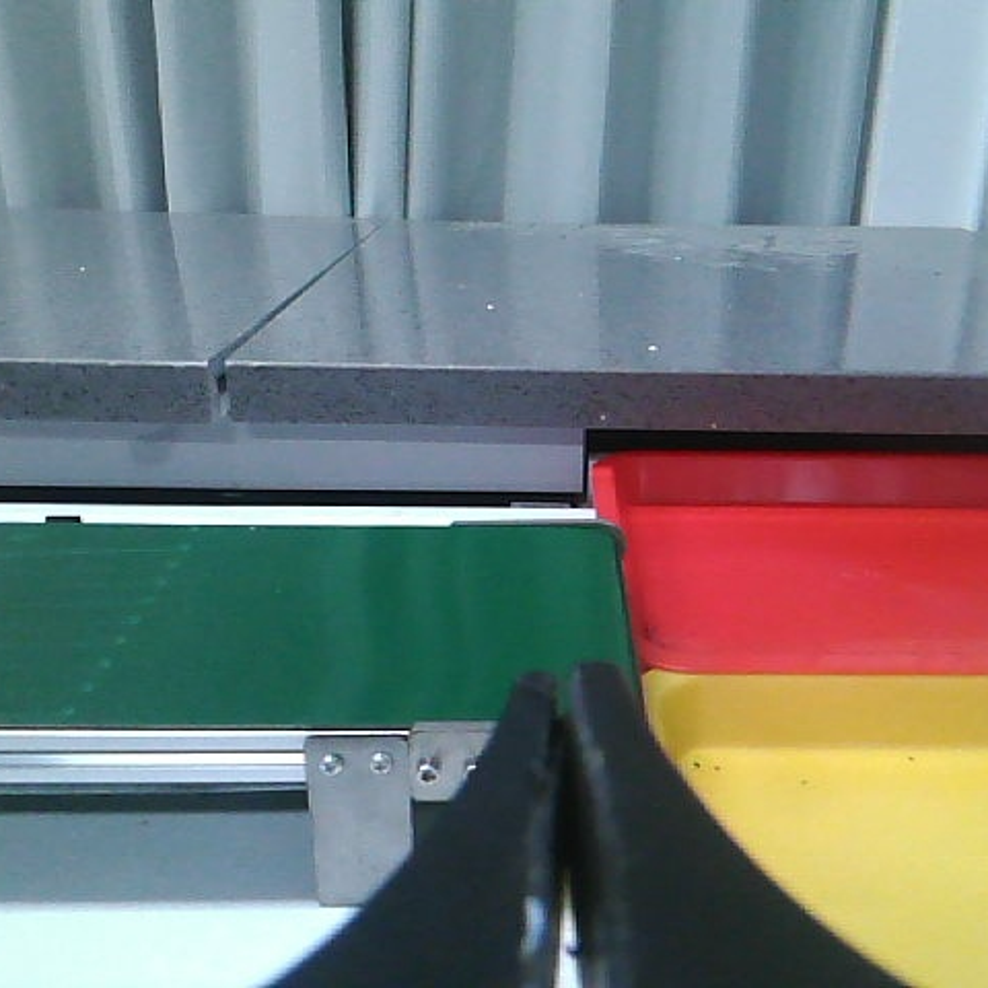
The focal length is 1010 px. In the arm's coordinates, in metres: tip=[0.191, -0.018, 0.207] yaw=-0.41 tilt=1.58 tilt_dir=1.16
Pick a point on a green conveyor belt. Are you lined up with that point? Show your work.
Green conveyor belt: pixel (42, 626)
Going straight down, the gripper lands: below the image
Offset right in the image ~ -0.200 m
Offset up in the image ~ 0.237 m
Image right, in the arm's axes = (cos(yaw), sin(yaw)) = (cos(-0.41), sin(-0.41)) = (0.917, -0.399)
Image up, in the arm's axes = (-sin(yaw), cos(yaw)) = (0.399, 0.917)
Move = offset right * image right + offset up * image up = -0.200 * (0.917, -0.399) + 0.237 * (0.399, 0.917) = (-0.089, 0.297) m
Goal = tip + move = (0.191, -0.018) + (-0.089, 0.297) = (0.102, 0.279) m
Length of the move = sqrt((-0.089)**2 + 0.297**2) = 0.310 m
Lined up (within 0.02 m)? 0.310 >= 0.02, so no
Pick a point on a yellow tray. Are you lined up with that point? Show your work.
Yellow tray: pixel (984, 828)
Going straight down, the gripper lands: below the image
Offset right in the image ~ 0.146 m
Offset up in the image ~ 0.214 m
Image right, in the arm's axes = (cos(yaw), sin(yaw)) = (cos(-0.41), sin(-0.41)) = (0.917, -0.399)
Image up, in the arm's axes = (-sin(yaw), cos(yaw)) = (0.399, 0.917)
Move = offset right * image right + offset up * image up = 0.146 * (0.917, -0.399) + 0.214 * (0.399, 0.917) = (0.219, 0.138) m
Goal = tip + move = (0.191, -0.018) + (0.219, 0.138) = (0.410, 0.120) m
Length of the move = sqrt(0.219**2 + 0.138**2) = 0.259 m
Lined up (within 0.02 m)? 0.259 >= 0.02, so no
